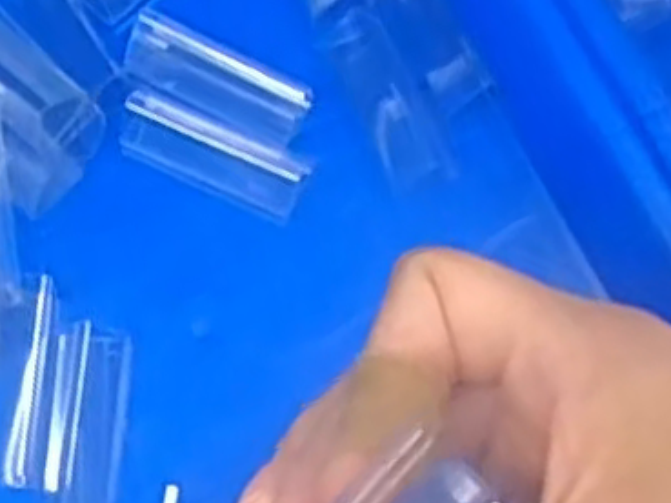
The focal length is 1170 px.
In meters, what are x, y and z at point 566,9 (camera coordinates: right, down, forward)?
(0.062, -0.066, 0.332)

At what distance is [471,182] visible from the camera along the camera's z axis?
1.077 ft

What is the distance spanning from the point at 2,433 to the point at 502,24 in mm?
177

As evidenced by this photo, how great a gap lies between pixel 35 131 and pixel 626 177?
15.8cm

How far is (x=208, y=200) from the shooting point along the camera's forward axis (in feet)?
1.087

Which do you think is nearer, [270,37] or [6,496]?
[6,496]

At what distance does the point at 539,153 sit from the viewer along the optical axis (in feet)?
1.065

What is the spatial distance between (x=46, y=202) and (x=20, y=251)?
0.052ft

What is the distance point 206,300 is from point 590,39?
127 mm

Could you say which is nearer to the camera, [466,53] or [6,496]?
[6,496]

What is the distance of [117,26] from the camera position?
33.8 cm

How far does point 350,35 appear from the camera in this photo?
1.138ft

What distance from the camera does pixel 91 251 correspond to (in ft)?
1.055

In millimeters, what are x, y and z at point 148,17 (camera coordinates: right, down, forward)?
(-56, -69, 342)

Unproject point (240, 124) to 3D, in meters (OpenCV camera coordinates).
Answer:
(-0.028, -0.037, 0.337)

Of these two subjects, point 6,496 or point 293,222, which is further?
point 293,222

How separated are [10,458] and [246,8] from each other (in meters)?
0.149

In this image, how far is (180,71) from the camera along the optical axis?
13.33 inches

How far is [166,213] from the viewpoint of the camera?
329mm

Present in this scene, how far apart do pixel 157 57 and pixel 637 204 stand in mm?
138

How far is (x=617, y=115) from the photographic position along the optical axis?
1.054ft
